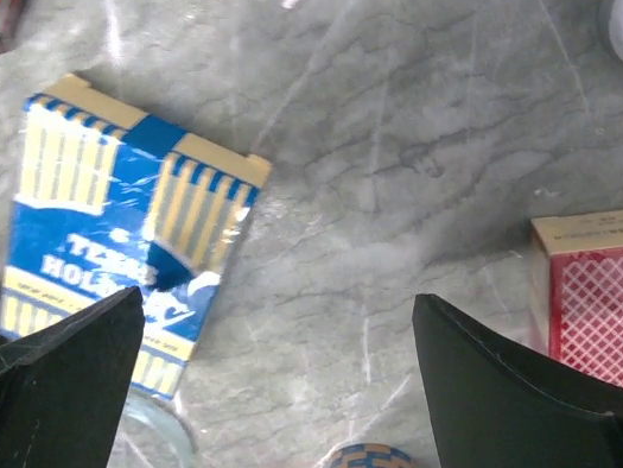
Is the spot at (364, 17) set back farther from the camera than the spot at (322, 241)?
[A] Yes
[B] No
[B] No
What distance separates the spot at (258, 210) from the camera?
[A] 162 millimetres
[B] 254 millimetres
[A] 162 millimetres
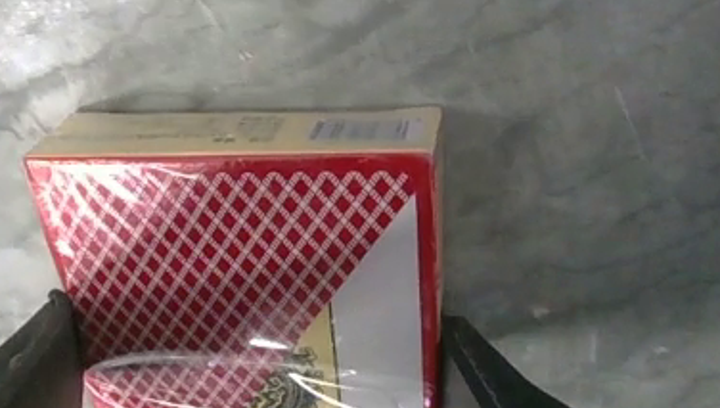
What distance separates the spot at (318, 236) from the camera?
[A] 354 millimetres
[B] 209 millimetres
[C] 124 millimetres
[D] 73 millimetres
[C] 124 millimetres
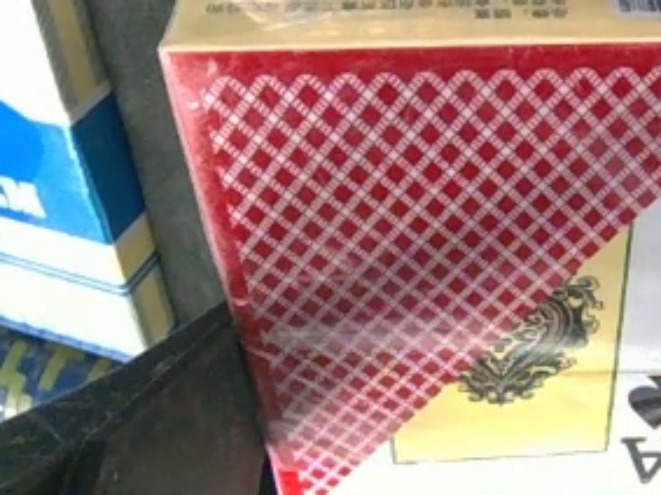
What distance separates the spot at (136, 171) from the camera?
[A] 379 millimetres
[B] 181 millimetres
[B] 181 millimetres
